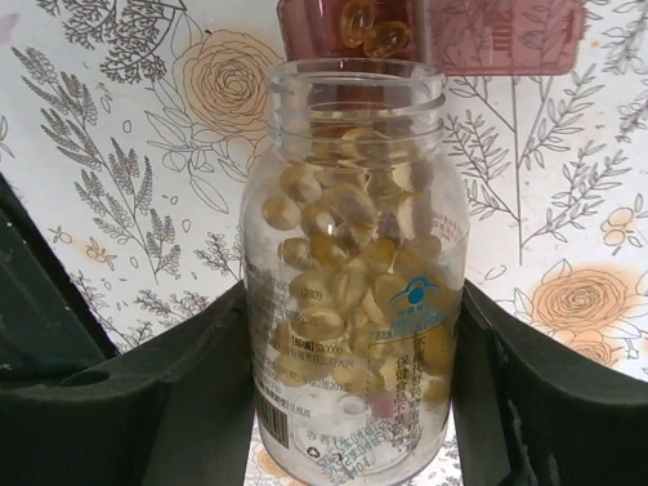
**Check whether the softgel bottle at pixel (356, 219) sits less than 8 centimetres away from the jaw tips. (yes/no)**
Yes

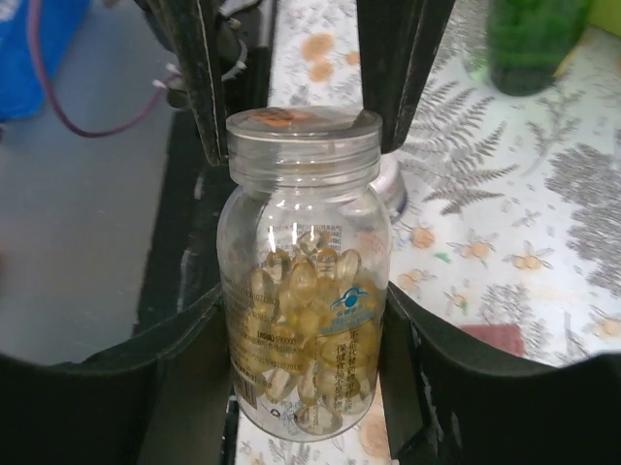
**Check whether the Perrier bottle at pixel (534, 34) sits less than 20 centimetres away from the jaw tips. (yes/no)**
No

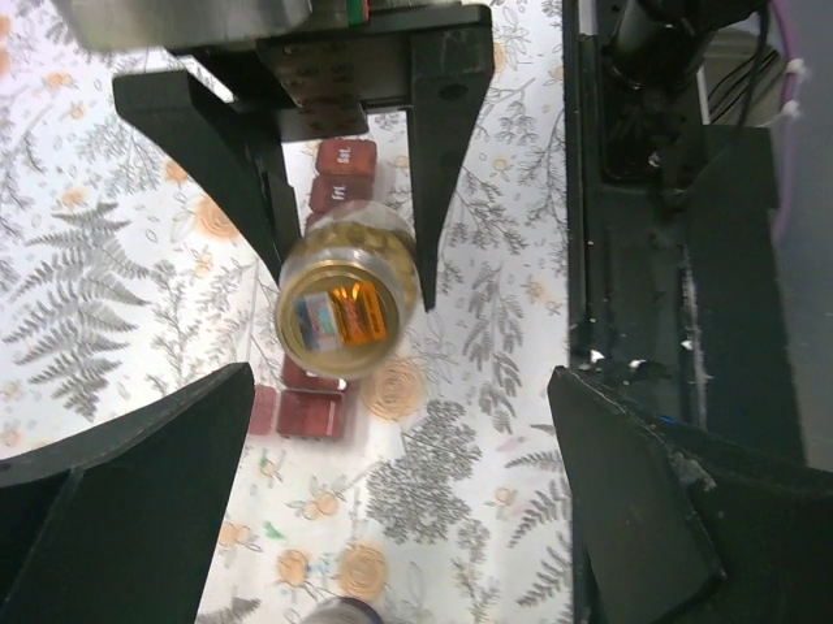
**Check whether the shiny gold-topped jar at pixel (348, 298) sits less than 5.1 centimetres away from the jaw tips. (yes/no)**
Yes

